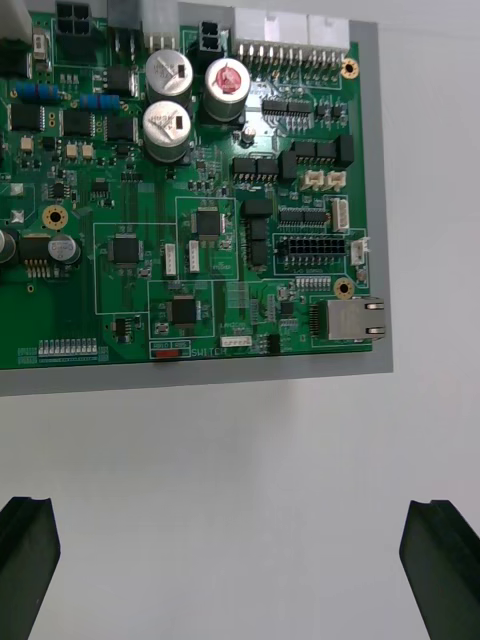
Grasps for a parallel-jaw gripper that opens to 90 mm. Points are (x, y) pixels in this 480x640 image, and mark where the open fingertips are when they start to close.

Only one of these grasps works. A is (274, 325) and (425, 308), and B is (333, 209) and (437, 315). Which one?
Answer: A

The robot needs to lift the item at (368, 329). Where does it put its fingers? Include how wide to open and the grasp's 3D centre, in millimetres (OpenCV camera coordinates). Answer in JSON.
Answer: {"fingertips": [[353, 275], [356, 362]], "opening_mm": 39, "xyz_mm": [53, -1, 174]}

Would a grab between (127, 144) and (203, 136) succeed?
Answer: Yes

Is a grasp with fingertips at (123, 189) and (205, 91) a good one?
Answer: No

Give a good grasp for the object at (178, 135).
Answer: [[114, 136], [214, 142]]

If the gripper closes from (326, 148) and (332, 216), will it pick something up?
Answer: Yes

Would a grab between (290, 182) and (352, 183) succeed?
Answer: No

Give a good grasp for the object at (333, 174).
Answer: [[318, 150], [324, 215]]

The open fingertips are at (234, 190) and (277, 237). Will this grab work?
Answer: No

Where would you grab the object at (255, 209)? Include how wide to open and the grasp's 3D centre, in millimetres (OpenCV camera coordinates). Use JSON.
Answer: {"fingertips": [[224, 214], [286, 214]], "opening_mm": 27, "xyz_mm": [9, -45, 168]}

